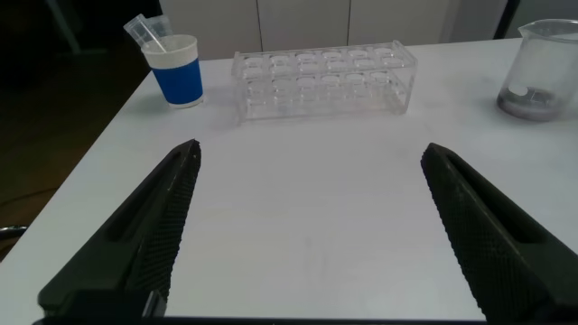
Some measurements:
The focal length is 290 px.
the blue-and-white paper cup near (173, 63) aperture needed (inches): 2.5
